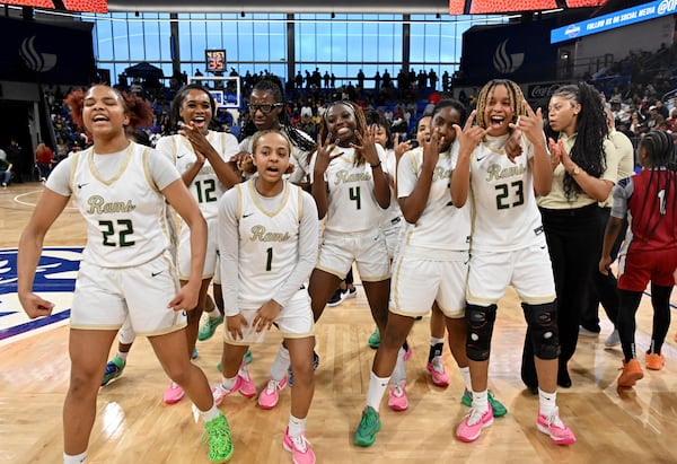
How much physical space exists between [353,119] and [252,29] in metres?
25.9

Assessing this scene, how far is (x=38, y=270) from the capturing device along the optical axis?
6094mm

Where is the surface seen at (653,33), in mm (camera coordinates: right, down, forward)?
(10001, -6297, 15828)

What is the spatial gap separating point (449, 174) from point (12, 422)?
278 centimetres

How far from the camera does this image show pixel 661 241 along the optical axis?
10.5ft

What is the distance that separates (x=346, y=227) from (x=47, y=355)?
2554 mm

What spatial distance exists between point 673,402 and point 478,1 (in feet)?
61.3

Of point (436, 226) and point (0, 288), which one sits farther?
point (0, 288)

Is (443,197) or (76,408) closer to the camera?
(76,408)

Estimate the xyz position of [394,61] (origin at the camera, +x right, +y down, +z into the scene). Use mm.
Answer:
(2978, -9083, 26609)

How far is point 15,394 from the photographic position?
10.3 feet

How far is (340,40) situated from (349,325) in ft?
80.0

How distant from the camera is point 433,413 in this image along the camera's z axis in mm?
2943

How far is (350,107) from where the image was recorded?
115 inches

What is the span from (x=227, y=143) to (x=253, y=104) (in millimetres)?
300

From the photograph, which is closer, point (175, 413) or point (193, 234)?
point (193, 234)

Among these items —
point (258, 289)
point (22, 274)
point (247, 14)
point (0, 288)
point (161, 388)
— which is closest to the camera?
point (22, 274)

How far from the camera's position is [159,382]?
11.0 ft

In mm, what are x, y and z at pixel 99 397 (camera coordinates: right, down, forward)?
(-1491, 1037, 3119)

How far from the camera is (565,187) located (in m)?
2.88

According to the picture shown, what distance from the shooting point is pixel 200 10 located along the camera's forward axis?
24547mm

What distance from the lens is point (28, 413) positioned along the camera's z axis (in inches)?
115

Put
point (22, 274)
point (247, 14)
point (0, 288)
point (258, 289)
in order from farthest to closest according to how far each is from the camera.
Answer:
point (247, 14)
point (0, 288)
point (258, 289)
point (22, 274)
